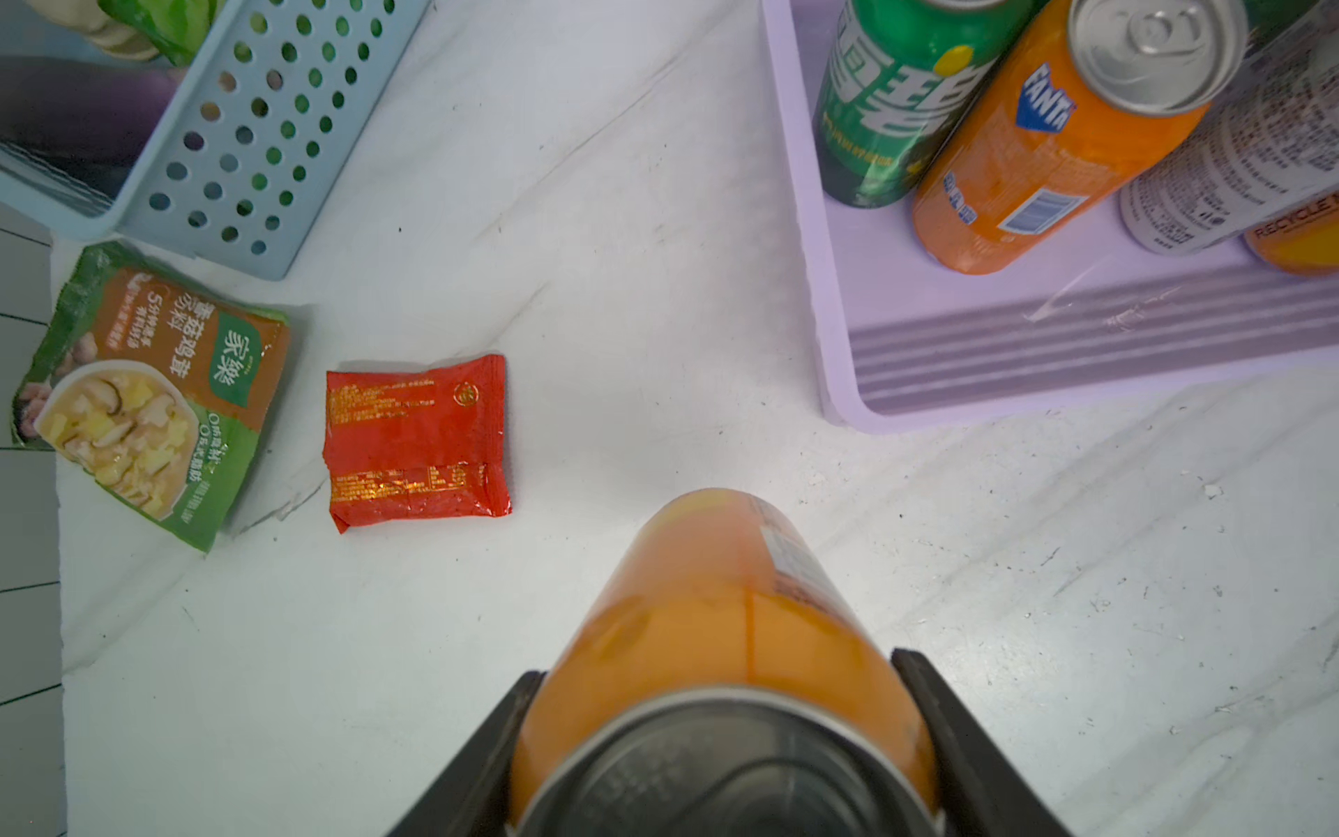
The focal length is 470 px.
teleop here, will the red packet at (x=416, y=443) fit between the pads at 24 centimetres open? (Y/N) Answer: Y
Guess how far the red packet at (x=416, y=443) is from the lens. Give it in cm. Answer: 24.5 centimetres.
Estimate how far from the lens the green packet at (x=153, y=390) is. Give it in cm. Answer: Approximately 26.1 centimetres.
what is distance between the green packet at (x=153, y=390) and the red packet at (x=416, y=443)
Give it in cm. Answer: Close to 15.9 centimetres.
